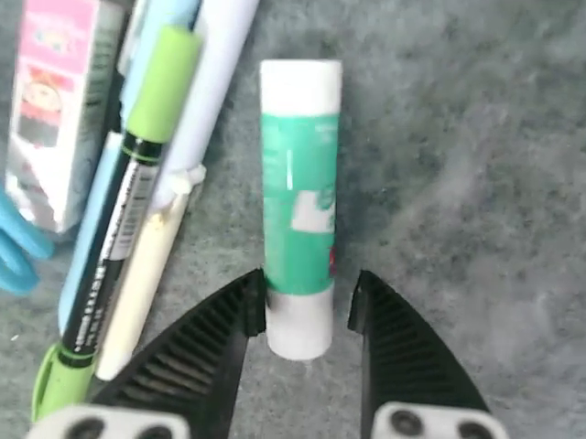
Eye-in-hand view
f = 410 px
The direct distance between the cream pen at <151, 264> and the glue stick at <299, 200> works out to five centimetres.
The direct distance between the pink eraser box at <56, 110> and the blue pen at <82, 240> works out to four centimetres.
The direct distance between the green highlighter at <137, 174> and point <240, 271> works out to four centimetres.
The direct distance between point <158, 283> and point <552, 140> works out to twelve centimetres.
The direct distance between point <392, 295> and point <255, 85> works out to seven centimetres.
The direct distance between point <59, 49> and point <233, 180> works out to five centimetres.
